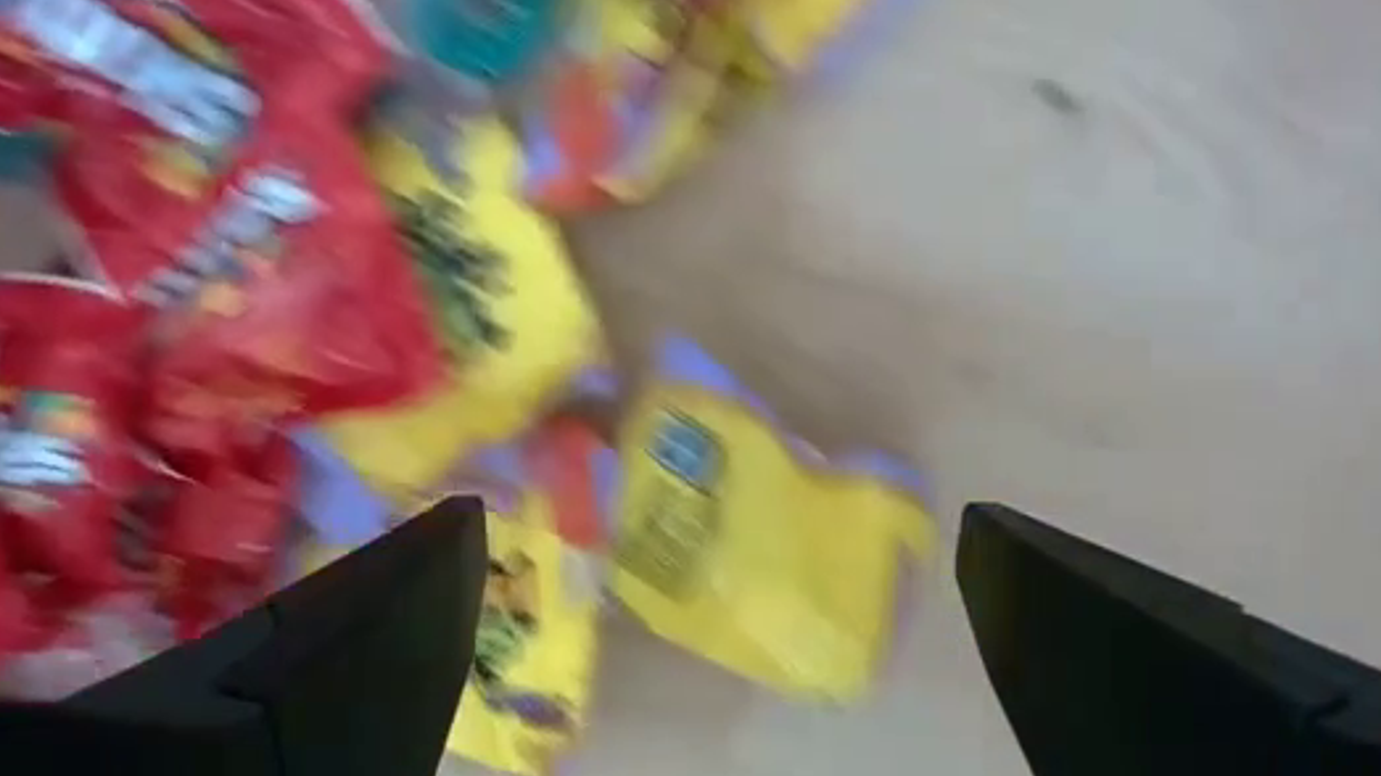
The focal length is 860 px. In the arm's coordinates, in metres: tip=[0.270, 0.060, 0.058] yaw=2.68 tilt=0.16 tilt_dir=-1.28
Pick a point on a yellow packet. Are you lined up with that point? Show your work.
Yellow packet: pixel (756, 547)
Going straight down, the gripper lands at: (737, 425)
Gap right in the picture ≈ 0.004 m
Gap up in the picture ≈ -0.021 m
Picture right, in the arm's axes = (cos(yaw), sin(yaw)) = (cos(2.68), sin(2.68)) = (-0.895, 0.445)
Picture up, in the arm's axes = (-sin(yaw), cos(yaw)) = (-0.445, -0.895)
Move = gap right × picture right + gap up × picture up = 0.004 × (-0.895, 0.445) + (-0.021) × (-0.445, -0.895) = (0.006, 0.021) m
Target = tip + move = (0.270, 0.060) + (0.006, 0.021) = (0.276, 0.081) m
Length of the move = √(0.006² + 0.021²) = 0.022 m
Lined up (within 0.02 m)? 0.022 ≥ 0.02, so no
